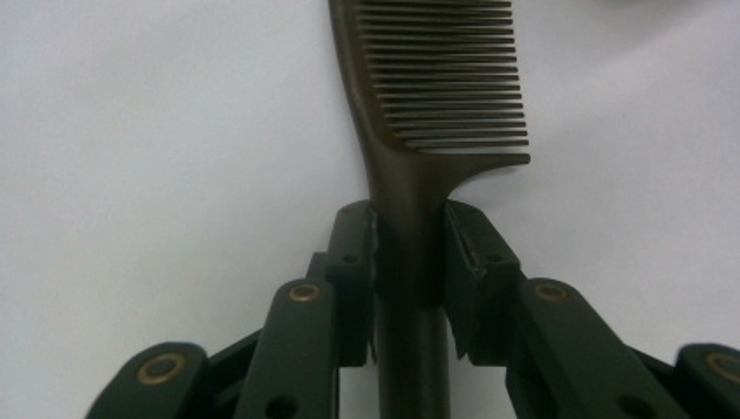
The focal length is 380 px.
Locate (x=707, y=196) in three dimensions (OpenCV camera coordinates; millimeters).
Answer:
(104, -4, 115)

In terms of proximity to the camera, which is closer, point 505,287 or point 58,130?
point 505,287

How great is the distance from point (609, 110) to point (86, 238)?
0.158m

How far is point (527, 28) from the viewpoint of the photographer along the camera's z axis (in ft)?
0.366

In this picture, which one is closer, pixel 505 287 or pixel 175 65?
pixel 505 287

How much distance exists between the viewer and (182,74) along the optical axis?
108 mm

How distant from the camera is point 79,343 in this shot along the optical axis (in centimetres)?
10.9

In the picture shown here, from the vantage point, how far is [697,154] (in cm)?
11.5

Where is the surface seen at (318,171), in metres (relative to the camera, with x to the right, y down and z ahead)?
(-0.015, -0.011, 0.110)

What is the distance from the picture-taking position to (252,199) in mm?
109

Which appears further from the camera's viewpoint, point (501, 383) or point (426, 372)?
point (501, 383)

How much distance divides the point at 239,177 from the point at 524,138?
0.083 metres

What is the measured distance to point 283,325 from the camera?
6.1cm

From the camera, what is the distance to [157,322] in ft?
0.359

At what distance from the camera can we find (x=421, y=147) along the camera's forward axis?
9.1cm

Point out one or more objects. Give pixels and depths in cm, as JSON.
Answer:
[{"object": "dark brown comb", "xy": [417, 131], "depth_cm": 9.1}]

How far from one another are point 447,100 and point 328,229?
48 mm

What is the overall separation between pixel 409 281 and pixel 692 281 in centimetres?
9.4
